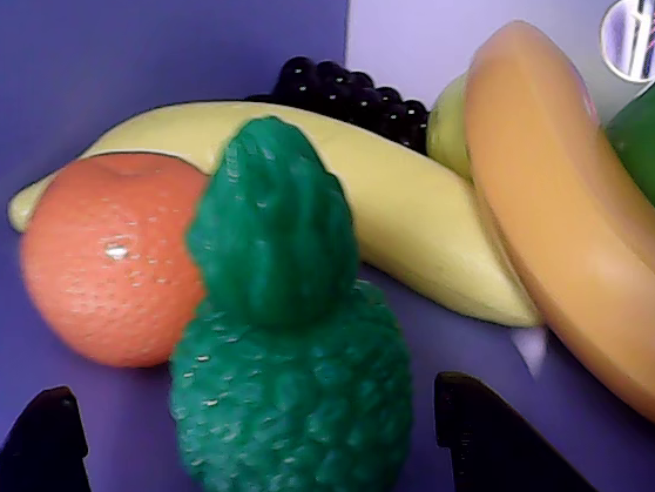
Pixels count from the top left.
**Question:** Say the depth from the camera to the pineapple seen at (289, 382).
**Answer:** 10.8cm

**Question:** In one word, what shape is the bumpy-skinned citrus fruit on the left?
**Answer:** Round

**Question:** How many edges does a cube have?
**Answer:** A cube has twelve edges.

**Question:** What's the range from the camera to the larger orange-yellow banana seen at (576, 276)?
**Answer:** 15.2cm

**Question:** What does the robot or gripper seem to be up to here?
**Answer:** It seems to be reaching in to pick up one of the toy fruits.

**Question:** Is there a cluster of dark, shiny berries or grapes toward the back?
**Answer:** Yes, a shiny dark cluster sits behind the pale yellow fruit.

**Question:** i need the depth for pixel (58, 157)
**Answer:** 24.9cm

